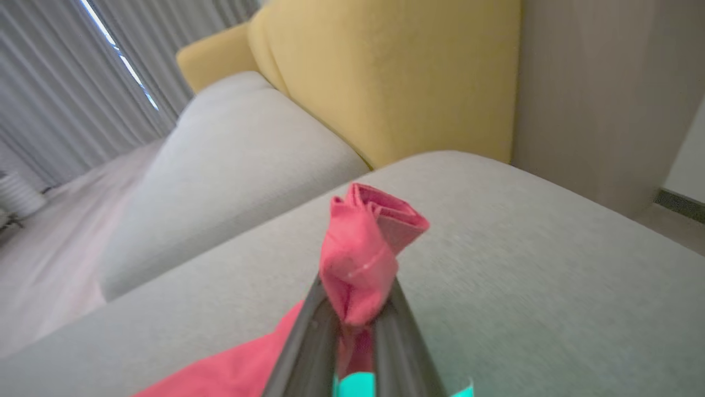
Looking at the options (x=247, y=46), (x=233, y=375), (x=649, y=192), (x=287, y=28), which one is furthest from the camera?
(x=247, y=46)

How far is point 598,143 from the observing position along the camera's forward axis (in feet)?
1.489

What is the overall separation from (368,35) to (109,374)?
503 millimetres

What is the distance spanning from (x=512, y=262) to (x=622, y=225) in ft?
0.349

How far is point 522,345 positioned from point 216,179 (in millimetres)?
572

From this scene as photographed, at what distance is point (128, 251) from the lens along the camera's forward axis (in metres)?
0.479

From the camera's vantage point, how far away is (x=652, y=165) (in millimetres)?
515

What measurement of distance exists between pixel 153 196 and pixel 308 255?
508 millimetres

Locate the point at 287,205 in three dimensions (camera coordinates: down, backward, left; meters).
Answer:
(-0.028, -0.497, 0.121)

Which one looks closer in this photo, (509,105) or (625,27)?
(625,27)

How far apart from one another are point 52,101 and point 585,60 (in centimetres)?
399.7

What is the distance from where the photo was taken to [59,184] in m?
2.801

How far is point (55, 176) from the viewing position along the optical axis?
2.747 meters

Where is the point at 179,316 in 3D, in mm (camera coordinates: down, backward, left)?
(94, -264, 171)

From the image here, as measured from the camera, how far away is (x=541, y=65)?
1.548 feet

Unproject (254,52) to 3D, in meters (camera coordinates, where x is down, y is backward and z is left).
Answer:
(-1.230, -1.958, 0.722)

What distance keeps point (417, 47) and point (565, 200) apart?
0.986ft

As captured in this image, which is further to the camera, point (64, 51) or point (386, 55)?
point (64, 51)

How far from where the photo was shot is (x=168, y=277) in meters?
0.333

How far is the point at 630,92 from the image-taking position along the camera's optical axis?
0.379 meters

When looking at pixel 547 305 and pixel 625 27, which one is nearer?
pixel 547 305

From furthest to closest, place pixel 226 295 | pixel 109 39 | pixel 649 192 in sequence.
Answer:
pixel 109 39 → pixel 649 192 → pixel 226 295

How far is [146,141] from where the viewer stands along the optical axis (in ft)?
9.675
